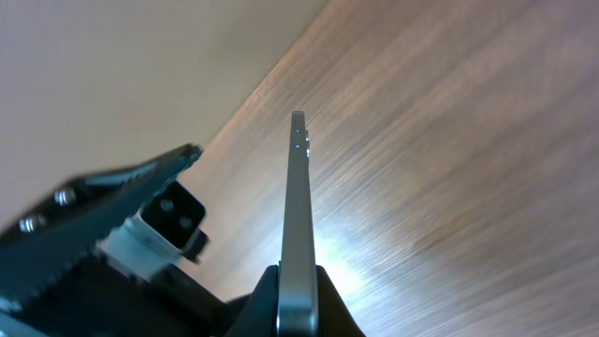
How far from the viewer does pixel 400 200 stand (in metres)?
0.394

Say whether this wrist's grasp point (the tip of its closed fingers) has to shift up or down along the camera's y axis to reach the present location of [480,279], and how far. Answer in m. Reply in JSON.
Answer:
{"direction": "down", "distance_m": 0.089}

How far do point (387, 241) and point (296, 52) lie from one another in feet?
1.138

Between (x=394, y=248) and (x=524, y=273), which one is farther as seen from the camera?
(x=394, y=248)

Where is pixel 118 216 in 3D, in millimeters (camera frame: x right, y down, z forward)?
(-67, 19, 114)

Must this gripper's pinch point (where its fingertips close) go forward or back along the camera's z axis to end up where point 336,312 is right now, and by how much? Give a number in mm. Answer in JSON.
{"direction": "back", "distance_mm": 31}

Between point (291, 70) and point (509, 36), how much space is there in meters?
0.315

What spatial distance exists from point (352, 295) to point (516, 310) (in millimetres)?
187

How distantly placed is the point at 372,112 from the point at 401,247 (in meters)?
0.187

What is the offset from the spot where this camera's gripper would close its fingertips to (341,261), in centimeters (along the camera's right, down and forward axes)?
(6.4, 10.0, 34.0)

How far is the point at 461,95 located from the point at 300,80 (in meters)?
0.252

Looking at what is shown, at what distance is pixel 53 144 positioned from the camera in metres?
0.472

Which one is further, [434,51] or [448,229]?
[434,51]

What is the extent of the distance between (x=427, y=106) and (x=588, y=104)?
0.495 feet

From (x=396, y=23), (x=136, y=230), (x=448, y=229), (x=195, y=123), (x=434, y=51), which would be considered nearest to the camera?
(x=136, y=230)

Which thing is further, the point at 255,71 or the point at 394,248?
the point at 255,71

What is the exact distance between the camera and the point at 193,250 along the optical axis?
0.718 ft

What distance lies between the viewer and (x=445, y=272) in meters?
0.353

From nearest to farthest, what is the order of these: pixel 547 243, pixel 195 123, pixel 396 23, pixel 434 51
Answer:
pixel 547 243 → pixel 434 51 → pixel 396 23 → pixel 195 123

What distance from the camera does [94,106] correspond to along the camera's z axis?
0.453m

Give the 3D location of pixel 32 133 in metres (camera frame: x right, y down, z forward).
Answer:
(-0.387, -0.050, 0.441)

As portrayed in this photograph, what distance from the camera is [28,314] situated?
0.115m

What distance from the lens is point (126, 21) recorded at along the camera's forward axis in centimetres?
37.9

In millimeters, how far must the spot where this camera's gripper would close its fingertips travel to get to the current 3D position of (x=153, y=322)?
112

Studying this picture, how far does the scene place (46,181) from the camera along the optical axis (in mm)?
522

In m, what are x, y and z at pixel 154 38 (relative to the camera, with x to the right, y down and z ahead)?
(-0.194, -0.177, 0.414)

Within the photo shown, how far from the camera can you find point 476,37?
0.360m
